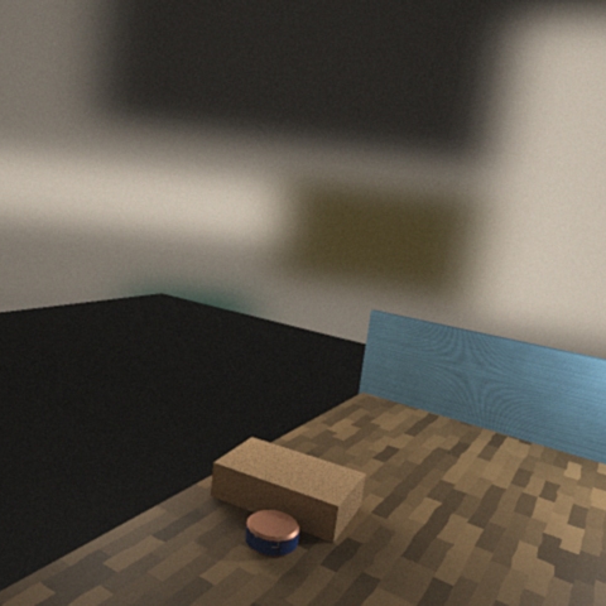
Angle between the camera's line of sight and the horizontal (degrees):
10
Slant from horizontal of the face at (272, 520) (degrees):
0
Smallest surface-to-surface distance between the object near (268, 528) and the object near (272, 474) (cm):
1.8
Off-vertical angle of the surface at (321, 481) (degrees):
90
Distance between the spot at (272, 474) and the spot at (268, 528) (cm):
12.4
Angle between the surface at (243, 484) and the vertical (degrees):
0
